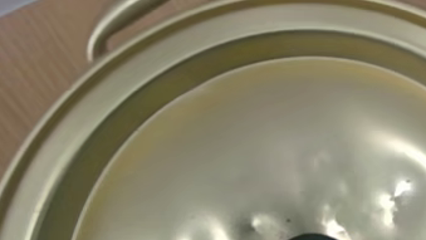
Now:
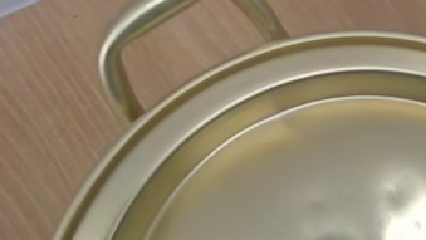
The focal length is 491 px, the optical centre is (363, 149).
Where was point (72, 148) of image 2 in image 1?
hidden
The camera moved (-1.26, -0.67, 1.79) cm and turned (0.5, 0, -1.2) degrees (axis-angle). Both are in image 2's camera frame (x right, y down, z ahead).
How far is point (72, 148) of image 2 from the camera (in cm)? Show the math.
Match in image 1: hidden, so can't triangulate
Estimated depth ≈ 20.8 cm
